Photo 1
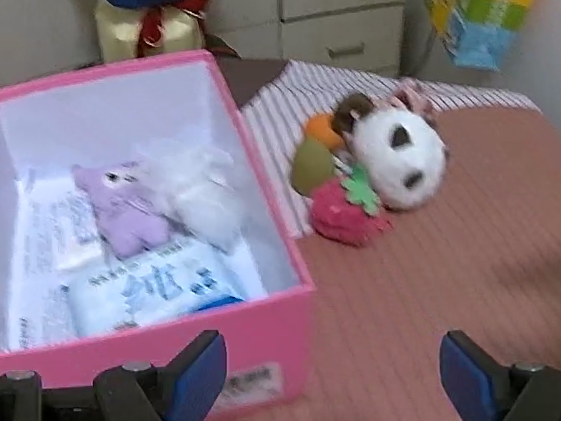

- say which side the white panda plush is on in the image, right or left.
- Right
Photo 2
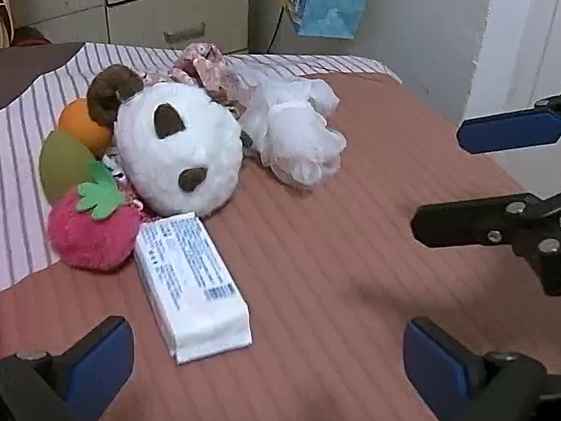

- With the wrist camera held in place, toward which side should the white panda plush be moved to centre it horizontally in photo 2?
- Right
